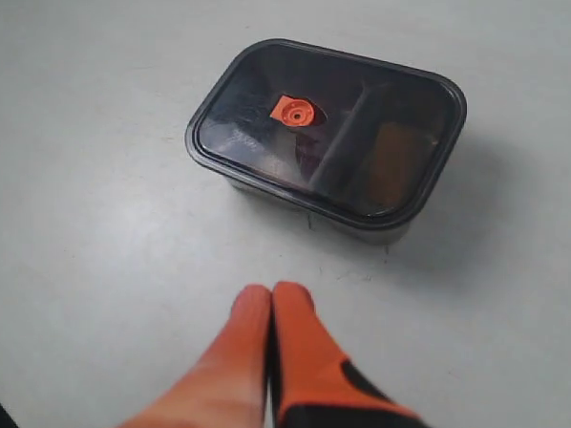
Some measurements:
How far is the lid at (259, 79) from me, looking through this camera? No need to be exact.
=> I'd estimate 0.39 m.
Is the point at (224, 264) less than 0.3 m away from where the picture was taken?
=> No.
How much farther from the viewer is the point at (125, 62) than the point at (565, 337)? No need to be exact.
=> It's 0.26 m farther away.
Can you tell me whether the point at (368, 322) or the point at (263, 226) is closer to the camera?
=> Going with the point at (368, 322).
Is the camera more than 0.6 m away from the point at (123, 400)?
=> No.
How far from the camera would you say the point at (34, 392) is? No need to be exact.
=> Around 0.42 m.
